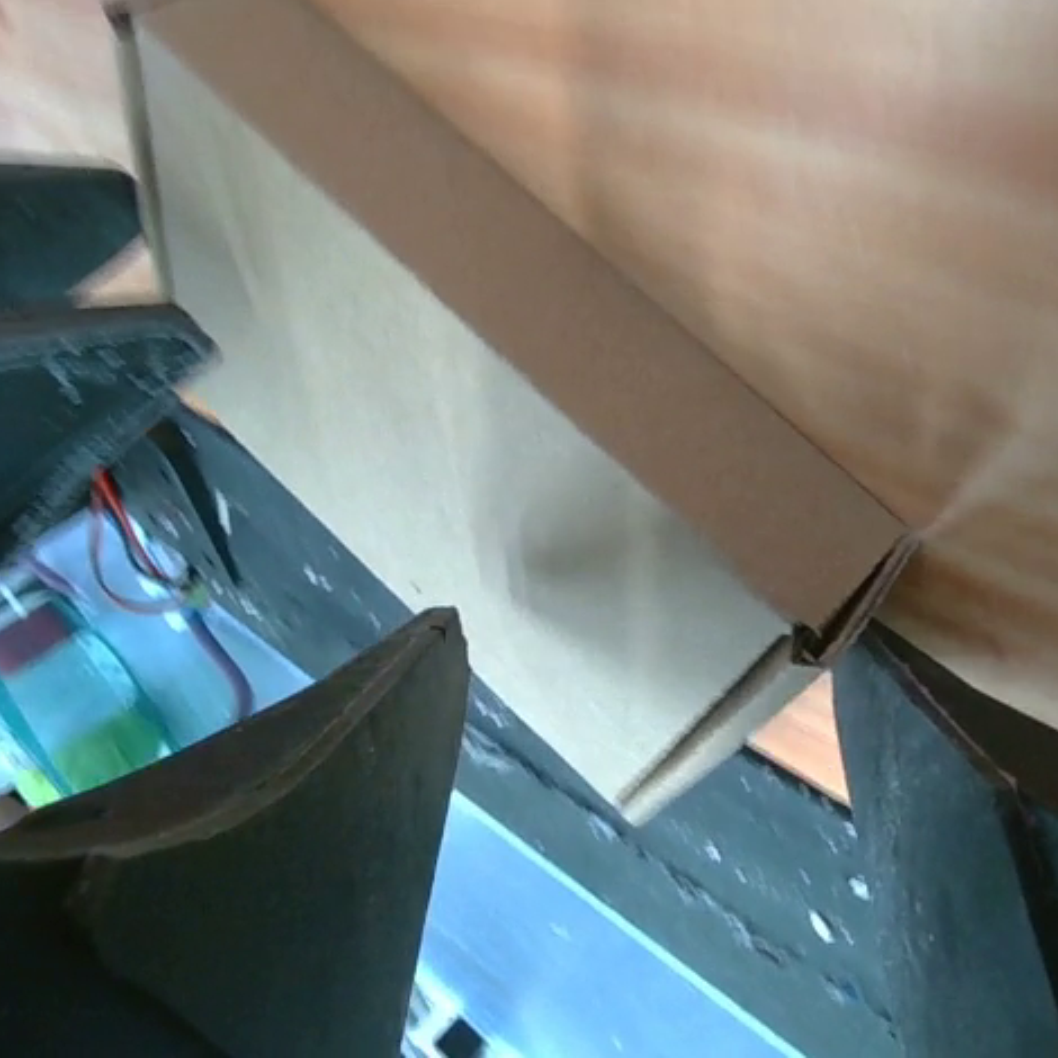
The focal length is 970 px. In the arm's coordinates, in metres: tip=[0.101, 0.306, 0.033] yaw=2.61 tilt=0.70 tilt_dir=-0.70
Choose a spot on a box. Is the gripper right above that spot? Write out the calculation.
Box: pixel (516, 437)
Spot straight below the gripper: (617, 629)
Error right in the picture ≈ -0.013 m
Error up in the picture ≈ 0.034 m
Picture right, in the arm's axes = (cos(yaw), sin(yaw)) = (cos(2.61), sin(2.61)) = (-0.862, 0.507)
Picture up, in the arm's axes = (-sin(yaw), cos(yaw)) = (-0.507, -0.862)
Move = error right × picture right + error up × picture up = -0.013 × (-0.862, 0.507) + 0.034 × (-0.507, -0.862) = (-0.006, -0.036) m
Goal = tip + move = (0.101, 0.306) + (-0.006, -0.036) = (0.095, 0.270) m
Length of the move = √((-0.006)² + (-0.036)²) = 0.036 m
Lined up (within 0.02 m)? 0.036 ≥ 0.02, so no
